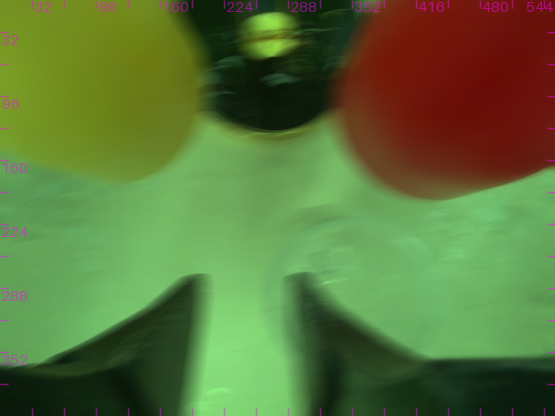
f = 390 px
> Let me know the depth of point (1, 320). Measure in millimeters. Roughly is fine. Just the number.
310
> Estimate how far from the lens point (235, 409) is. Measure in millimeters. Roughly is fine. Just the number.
309
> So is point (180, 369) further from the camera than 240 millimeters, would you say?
no
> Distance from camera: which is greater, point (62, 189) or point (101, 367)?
point (62, 189)
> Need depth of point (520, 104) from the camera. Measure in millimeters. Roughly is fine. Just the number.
90
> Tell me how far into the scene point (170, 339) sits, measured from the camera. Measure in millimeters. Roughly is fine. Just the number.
90
